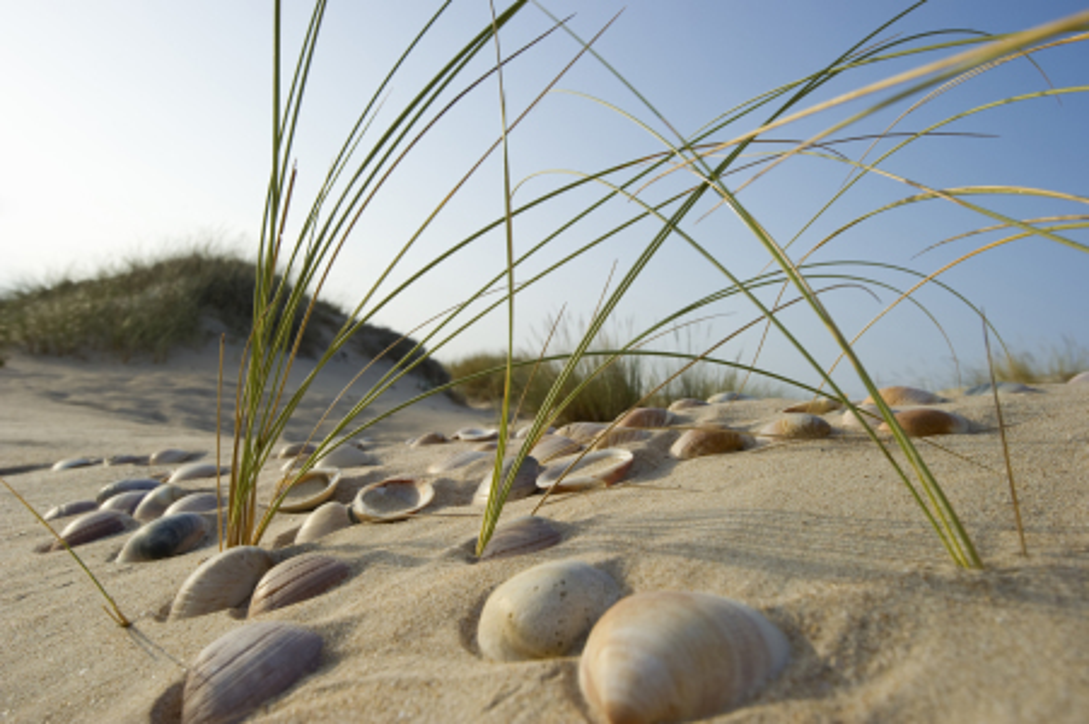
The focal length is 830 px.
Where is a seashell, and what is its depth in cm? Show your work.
Location: (544, 611)
Opposite edges: (479, 643), (612, 577)
Size in pixels = sqrt((612 - 479)**2 + (643 - 577)**2) = 148 px
Actual size ~ 4.0 cm
Depth = focal length * actual size / size in pixels = 830 * 4.0 / 148 = 22.4 cm
